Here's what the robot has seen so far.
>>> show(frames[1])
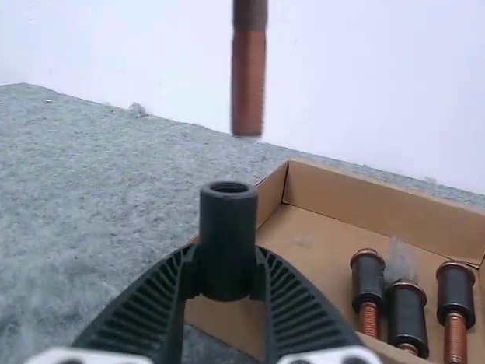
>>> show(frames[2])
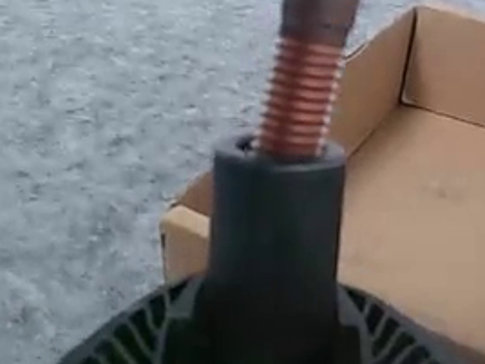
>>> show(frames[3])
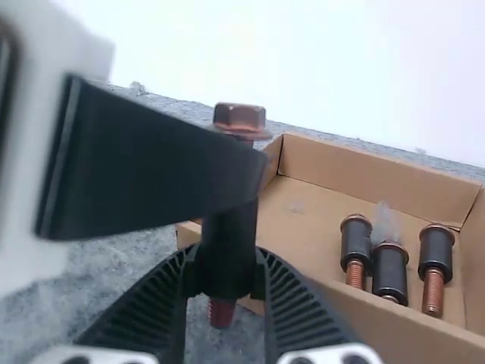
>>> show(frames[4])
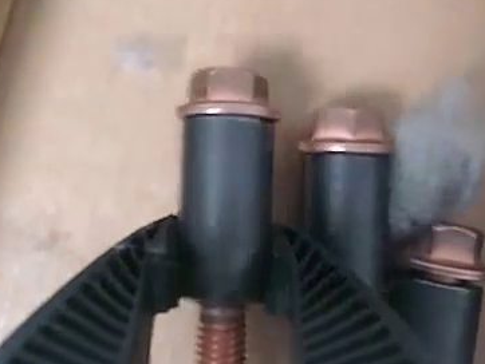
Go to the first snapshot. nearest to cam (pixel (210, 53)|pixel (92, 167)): Pixel (92, 167).
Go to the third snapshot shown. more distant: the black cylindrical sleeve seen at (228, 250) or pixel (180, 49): Pixel (180, 49).
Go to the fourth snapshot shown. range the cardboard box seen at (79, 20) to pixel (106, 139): 2.9 cm.
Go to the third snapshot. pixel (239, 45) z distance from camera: 43.4 cm.
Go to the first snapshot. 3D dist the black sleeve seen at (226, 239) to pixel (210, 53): 38.3 cm.
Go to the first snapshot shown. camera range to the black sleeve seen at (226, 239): 11.3 cm.
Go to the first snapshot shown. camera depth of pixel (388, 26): 35.2 cm.
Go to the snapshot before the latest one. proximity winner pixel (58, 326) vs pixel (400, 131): Pixel (58, 326).
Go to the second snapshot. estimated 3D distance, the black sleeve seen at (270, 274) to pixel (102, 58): 24.4 cm.
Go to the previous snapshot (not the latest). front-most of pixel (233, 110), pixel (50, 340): Pixel (233, 110).
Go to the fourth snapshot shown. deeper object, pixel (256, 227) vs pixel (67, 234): Pixel (67, 234).
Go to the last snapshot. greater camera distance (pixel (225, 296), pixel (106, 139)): Pixel (106, 139).
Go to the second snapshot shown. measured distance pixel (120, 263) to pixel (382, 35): 10.9 cm.
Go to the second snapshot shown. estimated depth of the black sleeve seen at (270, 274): 10.6 cm.
